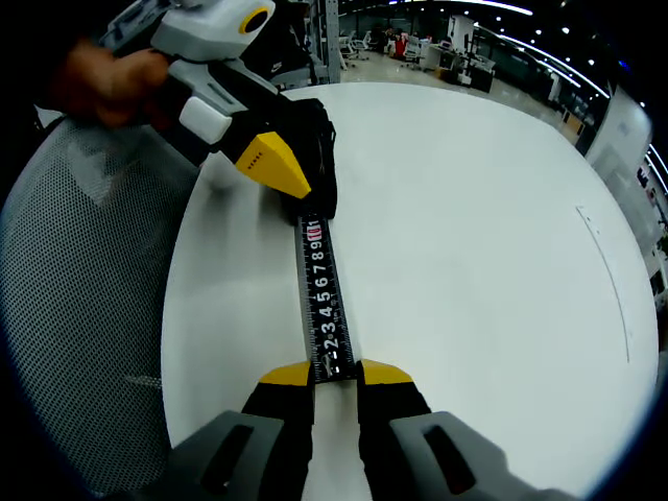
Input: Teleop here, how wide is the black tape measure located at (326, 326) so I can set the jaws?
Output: Probably around 0.025 m.
